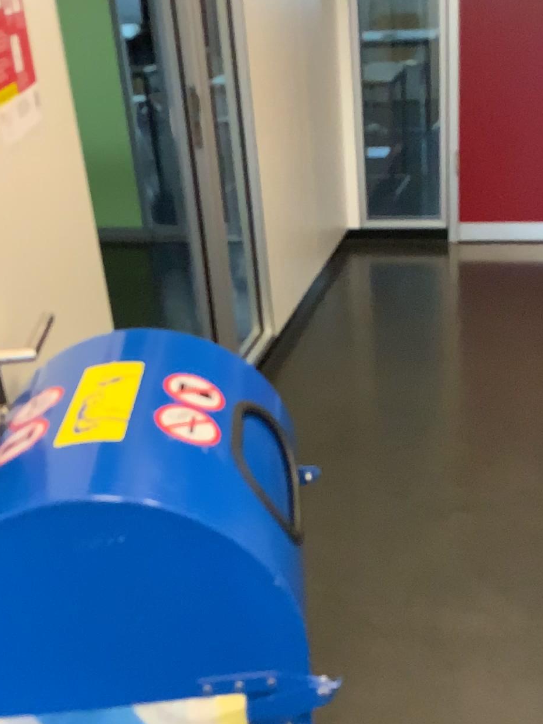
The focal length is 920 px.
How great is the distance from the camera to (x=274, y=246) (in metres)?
3.66

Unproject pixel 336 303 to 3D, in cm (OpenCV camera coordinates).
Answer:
(29, -26, 412)

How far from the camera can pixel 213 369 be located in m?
1.06

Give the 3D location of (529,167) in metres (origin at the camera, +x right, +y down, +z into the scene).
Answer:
(1.31, -0.99, 4.57)

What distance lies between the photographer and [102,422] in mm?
912

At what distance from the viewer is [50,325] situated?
1.64 metres

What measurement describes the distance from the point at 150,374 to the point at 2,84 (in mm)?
580

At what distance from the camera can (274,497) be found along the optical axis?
3.22 feet

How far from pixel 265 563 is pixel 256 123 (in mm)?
2850

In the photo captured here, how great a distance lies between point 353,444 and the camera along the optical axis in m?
2.96

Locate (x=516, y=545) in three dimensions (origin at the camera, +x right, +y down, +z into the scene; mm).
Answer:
(650, 488, 2410)

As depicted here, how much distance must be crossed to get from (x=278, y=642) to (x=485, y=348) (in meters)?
2.85

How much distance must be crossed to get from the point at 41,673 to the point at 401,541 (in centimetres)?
172

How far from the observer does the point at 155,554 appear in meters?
0.82

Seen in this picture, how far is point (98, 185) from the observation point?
197 inches

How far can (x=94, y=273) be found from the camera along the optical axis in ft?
6.41
